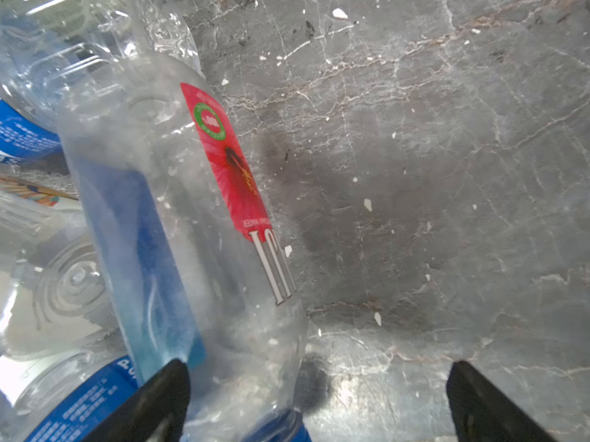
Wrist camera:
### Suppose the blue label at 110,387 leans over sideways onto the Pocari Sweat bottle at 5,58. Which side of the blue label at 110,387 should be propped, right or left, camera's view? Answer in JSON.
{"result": "left"}

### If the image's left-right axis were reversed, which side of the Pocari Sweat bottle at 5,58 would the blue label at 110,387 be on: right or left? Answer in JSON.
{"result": "left"}

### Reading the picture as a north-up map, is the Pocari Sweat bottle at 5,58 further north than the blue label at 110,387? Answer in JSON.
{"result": "yes"}

